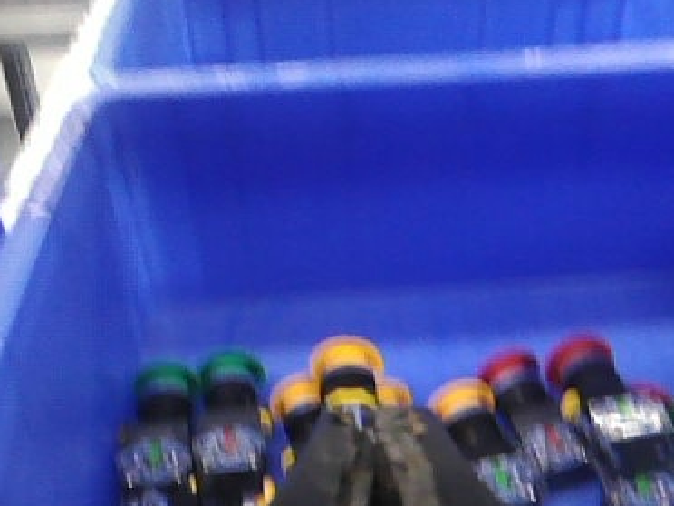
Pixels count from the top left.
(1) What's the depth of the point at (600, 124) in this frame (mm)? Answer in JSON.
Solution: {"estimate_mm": 508}
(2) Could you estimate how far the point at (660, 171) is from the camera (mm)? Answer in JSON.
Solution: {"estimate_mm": 530}
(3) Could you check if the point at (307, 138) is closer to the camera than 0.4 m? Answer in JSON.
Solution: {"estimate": false}
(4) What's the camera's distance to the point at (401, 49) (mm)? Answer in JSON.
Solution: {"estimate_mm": 820}
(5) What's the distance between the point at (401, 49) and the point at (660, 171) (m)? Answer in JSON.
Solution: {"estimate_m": 0.348}
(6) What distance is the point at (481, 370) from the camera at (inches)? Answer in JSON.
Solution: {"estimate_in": 19.4}
